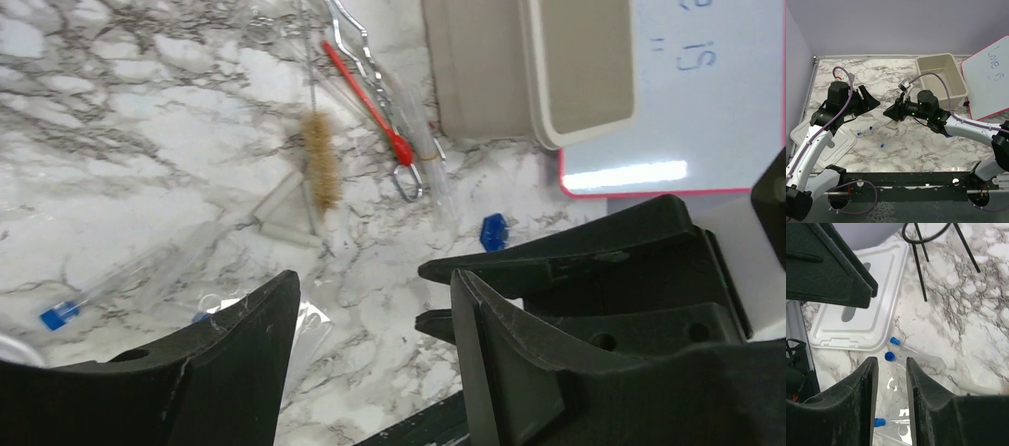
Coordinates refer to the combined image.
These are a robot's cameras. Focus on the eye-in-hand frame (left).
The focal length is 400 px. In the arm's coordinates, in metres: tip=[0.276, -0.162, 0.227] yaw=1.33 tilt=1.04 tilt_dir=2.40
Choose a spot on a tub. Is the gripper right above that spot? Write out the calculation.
Tub: at (482, 83)
Spot straight below the gripper: (211, 248)
Gap right in the picture ≈ 0.227 m
Gap up in the picture ≈ 0.156 m
Picture right, in the arm's axes = (cos(yaw), sin(yaw)) = (cos(1.33), sin(1.33)) = (0.238, 0.971)
Picture up, in the arm's axes = (-sin(yaw), cos(yaw)) = (-0.971, 0.238)
Move = gap right * picture right + gap up * picture up = 0.227 * (0.238, 0.971) + 0.156 * (-0.971, 0.238) = (-0.097, 0.258) m
Target = tip + move = (0.276, -0.162) + (-0.097, 0.258) = (0.179, 0.096) m
Length of the move = sqrt((-0.097)^2 + 0.258^2) = 0.276 m
Lined up (within 0.02 m)? 0.276 >= 0.02, so no
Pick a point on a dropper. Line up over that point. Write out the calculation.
Dropper: at (366, 100)
Spot straight below the gripper: (211, 248)
Gap right in the picture ≈ 0.139 m
Gap up in the picture ≈ 0.138 m
Picture right, in the arm's axes = (cos(yaw), sin(yaw)) = (cos(1.33), sin(1.33)) = (0.238, 0.971)
Picture up, in the arm's axes = (-sin(yaw), cos(yaw)) = (-0.971, 0.238)
Move = gap right * picture right + gap up * picture up = 0.139 * (0.238, 0.971) + 0.138 * (-0.971, 0.238) = (-0.101, 0.168) m
Target = tip + move = (0.276, -0.162) + (-0.101, 0.168) = (0.175, 0.006) m
Length of the move = sqrt((-0.101)^2 + 0.168^2) = 0.196 m
Lined up already (within 0.02 m)? 0.196 >= 0.02, so no
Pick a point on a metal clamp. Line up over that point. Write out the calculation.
Metal clamp: at (408, 197)
Spot straight below the gripper: (211, 248)
Gap right in the picture ≈ 0.203 m
Gap up in the picture ≈ 0.047 m
Picture right, in the arm's axes = (cos(yaw), sin(yaw)) = (cos(1.33), sin(1.33)) = (0.238, 0.971)
Picture up, in the arm's axes = (-sin(yaw), cos(yaw)) = (-0.971, 0.238)
Move = gap right * picture right + gap up * picture up = 0.203 * (0.238, 0.971) + 0.047 * (-0.971, 0.238) = (0.003, 0.208) m
Target = tip + move = (0.276, -0.162) + (0.003, 0.208) = (0.279, 0.046) m
Length of the move = sqrt(0.003^2 + 0.208^2) = 0.208 m
Lined up already (within 0.02 m)? 0.208 >= 0.02, so no
